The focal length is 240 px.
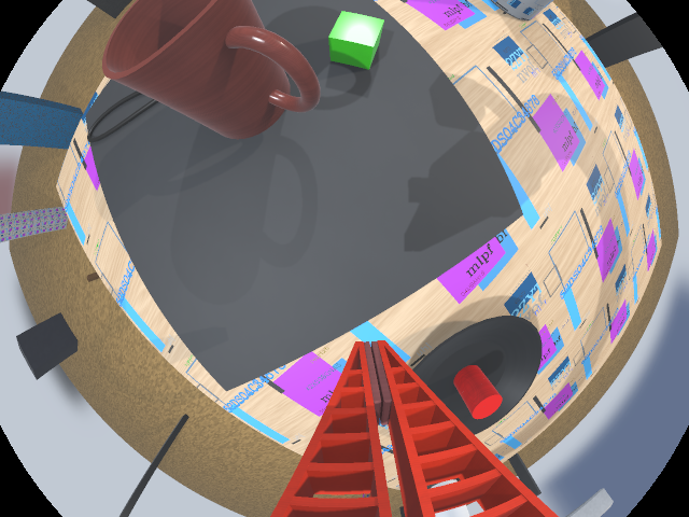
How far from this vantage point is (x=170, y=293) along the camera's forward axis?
17.7 centimetres

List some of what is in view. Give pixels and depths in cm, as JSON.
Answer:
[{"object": "plate", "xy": [492, 353], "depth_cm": 18.7}, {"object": "cylinder", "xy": [477, 392], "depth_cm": 15.5}, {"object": "mug", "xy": [210, 64], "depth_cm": 6.2}, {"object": "cube", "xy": [355, 39], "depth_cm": 10.9}]

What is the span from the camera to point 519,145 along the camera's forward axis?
152 mm

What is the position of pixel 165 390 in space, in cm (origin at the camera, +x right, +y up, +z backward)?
(-144.5, -106.4, -132.4)

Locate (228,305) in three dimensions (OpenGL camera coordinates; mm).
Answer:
(-96, -39, -179)

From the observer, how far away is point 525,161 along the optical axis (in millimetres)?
154

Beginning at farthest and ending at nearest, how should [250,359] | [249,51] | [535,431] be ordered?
[535,431], [250,359], [249,51]

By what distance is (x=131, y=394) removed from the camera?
1.38 meters

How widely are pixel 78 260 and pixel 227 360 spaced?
235.0 centimetres

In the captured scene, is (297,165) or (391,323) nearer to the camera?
(297,165)

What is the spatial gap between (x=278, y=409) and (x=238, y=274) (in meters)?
0.15

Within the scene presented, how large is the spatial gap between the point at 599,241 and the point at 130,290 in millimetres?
537

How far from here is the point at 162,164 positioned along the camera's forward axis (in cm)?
15.3

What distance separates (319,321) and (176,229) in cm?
14.4

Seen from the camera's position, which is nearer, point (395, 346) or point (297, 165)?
point (297, 165)

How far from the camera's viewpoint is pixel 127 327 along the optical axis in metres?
1.21

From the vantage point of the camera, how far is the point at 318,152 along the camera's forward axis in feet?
0.51

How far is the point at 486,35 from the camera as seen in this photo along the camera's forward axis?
127 millimetres
